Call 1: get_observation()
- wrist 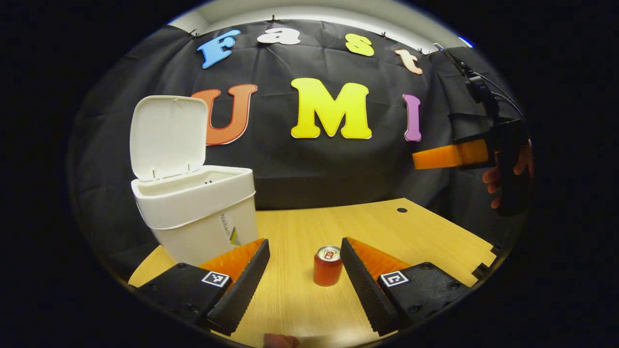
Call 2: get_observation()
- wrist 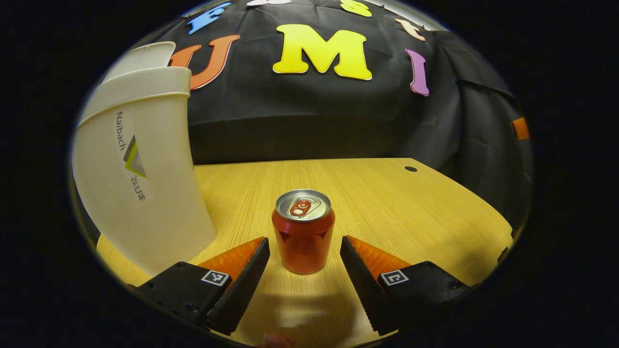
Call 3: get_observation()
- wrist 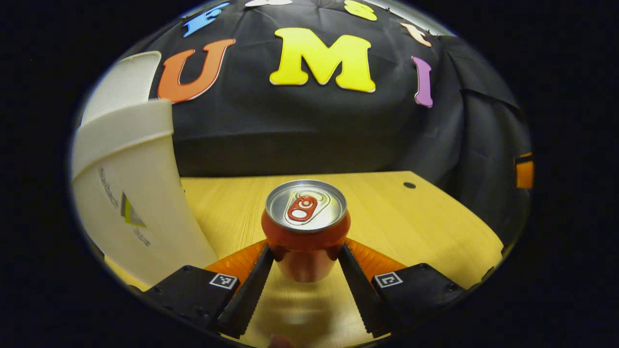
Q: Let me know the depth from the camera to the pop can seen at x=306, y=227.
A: 3.4 in.
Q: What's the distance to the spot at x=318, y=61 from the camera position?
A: 13.6 in.
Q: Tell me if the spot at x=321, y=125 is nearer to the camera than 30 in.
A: Yes.
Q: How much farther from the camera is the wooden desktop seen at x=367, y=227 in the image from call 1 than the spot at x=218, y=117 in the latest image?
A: 4.4 in.
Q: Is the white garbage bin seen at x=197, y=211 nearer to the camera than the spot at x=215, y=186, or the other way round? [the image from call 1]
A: The white garbage bin seen at x=197, y=211.
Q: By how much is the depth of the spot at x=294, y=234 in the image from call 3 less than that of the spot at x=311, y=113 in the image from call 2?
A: 14.6 in.
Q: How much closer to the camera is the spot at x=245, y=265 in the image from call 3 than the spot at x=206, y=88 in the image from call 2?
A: 10.4 in.
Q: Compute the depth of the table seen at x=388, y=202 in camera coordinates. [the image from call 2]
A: 12.0 in.
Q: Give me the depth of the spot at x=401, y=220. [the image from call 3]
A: 12.4 in.
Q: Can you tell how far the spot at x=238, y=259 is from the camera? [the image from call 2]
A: 3.7 in.
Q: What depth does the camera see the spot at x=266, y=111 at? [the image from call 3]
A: 15.7 in.
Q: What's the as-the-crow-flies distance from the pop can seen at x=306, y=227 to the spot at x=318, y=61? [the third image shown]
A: 19.2 in.
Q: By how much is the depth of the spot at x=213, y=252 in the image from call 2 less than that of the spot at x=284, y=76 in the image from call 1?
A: 13.2 in.
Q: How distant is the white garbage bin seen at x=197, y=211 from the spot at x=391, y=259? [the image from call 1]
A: 8.0 in.
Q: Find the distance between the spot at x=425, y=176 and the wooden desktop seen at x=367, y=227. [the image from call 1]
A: 21.1 in.
